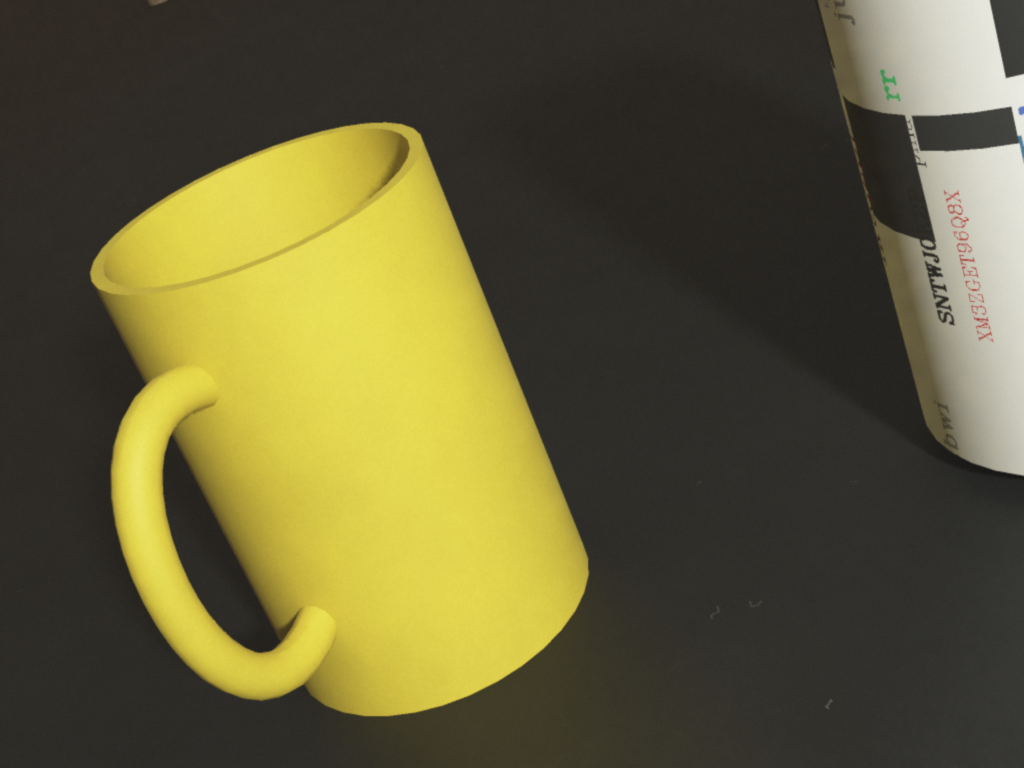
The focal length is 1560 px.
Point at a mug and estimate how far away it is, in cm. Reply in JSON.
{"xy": [336, 430], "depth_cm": 32.2}
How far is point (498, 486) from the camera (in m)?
0.345
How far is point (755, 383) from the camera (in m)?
0.431
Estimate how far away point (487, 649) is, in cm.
35.2
